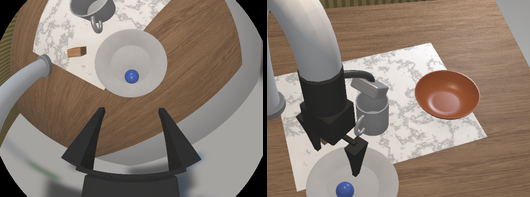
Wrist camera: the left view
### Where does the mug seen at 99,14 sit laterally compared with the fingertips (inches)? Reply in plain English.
The lateral shift required before the jaws line up with the mug seen at 99,14 is 2.5 in to the left.

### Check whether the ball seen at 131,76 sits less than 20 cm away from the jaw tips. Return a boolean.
True

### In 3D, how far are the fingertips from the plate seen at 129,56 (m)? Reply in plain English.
The plate seen at 129,56 is located 0.154 m from the end effector's fingertips.

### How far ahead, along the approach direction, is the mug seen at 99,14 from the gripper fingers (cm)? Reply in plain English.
To be level with the mug seen at 99,14, the gripper must still advance 7.3 cm.

